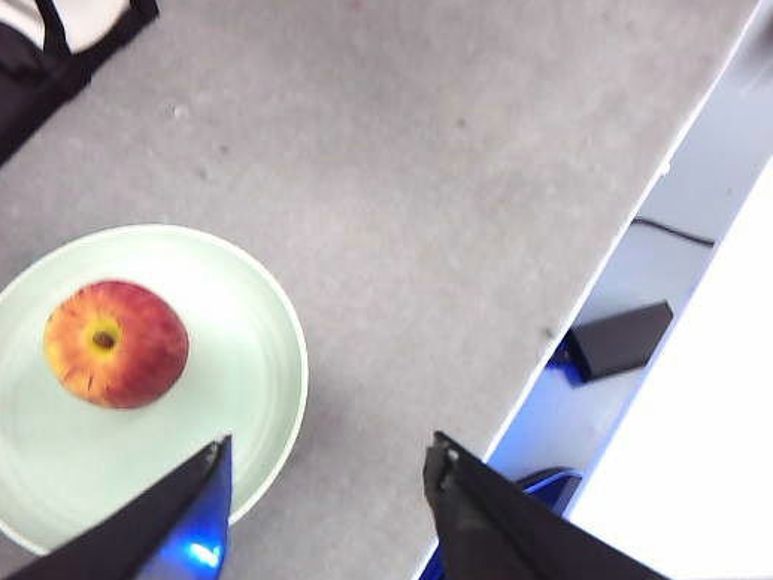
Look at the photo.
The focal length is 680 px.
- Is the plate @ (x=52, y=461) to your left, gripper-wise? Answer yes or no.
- yes
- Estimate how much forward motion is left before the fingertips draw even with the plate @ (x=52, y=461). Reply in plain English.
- To be level with the plate @ (x=52, y=461), the gripper must still advance 8.9 in.
